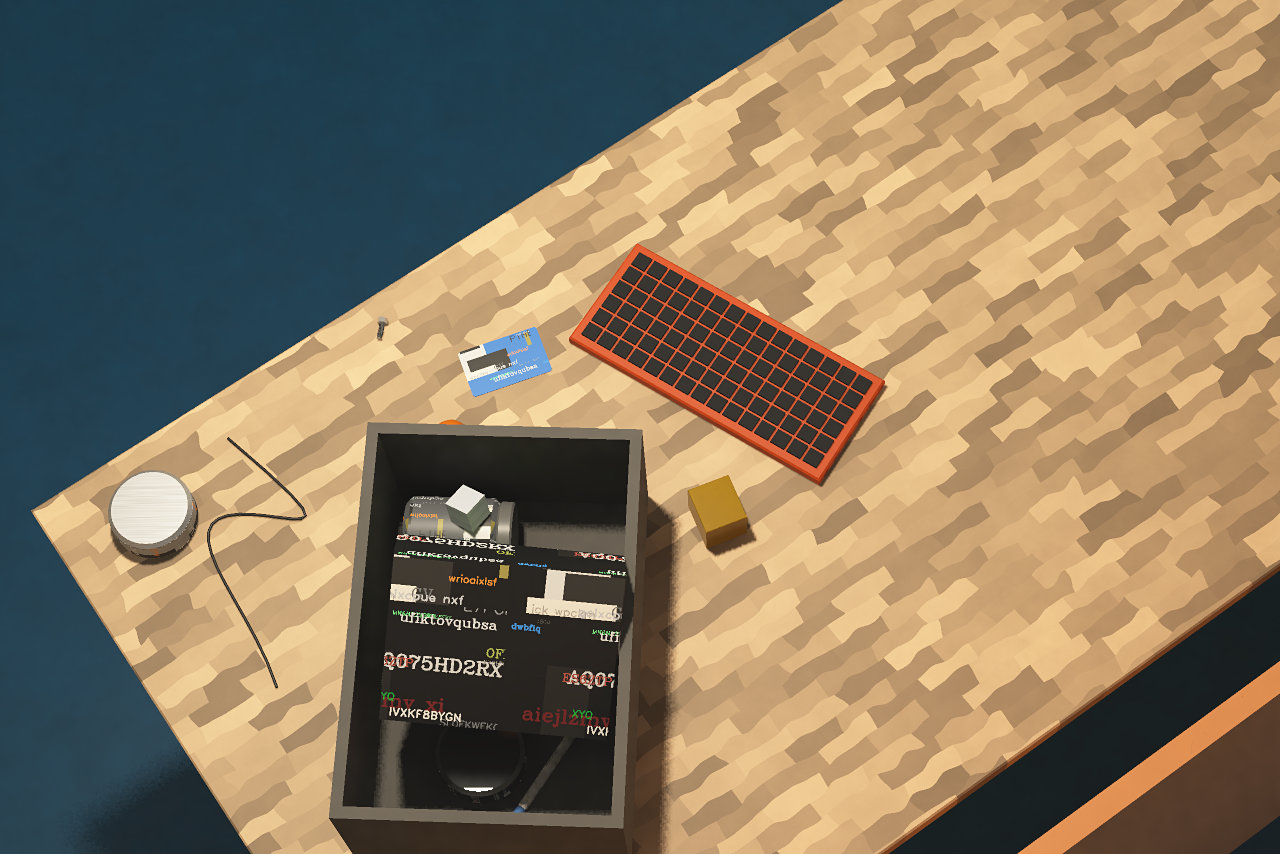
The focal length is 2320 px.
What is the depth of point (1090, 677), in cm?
224.8
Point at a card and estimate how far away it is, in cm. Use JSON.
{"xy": [504, 361], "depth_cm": 240.3}
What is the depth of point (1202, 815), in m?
2.290
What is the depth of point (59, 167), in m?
3.480
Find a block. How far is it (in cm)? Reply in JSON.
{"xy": [717, 511], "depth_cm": 228.2}
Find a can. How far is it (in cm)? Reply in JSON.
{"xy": [153, 514], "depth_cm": 231.3}
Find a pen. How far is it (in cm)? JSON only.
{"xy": [544, 774], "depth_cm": 221.8}
